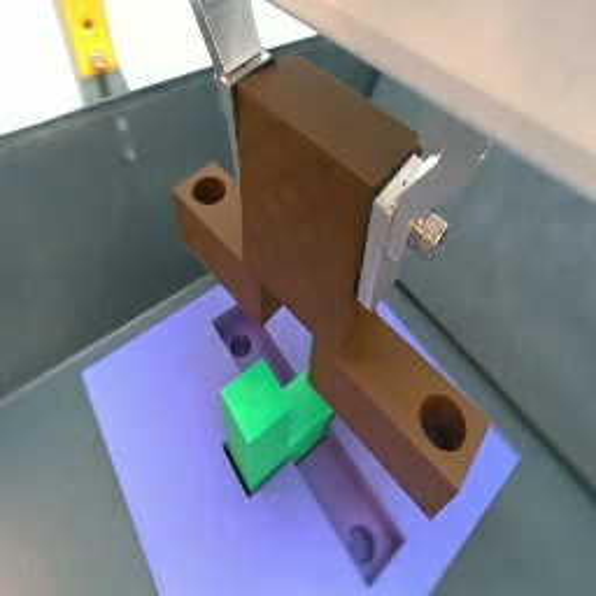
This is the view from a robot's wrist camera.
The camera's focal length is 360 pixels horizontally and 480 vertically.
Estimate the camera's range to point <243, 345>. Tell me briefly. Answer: I'd estimate 32.5 centimeters.
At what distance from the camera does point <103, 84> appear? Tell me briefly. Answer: About 31.6 centimeters.
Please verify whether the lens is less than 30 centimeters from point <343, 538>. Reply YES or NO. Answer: YES
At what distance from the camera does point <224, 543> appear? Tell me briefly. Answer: 21.9 centimeters from the camera.
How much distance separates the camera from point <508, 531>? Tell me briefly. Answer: Looks like 28.5 centimeters.
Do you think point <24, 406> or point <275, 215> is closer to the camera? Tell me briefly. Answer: Should be point <275, 215>.
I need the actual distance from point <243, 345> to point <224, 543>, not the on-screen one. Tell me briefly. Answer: I'd say 13.3 centimeters.
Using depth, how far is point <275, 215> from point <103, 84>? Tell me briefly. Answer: Close to 26.2 centimeters.
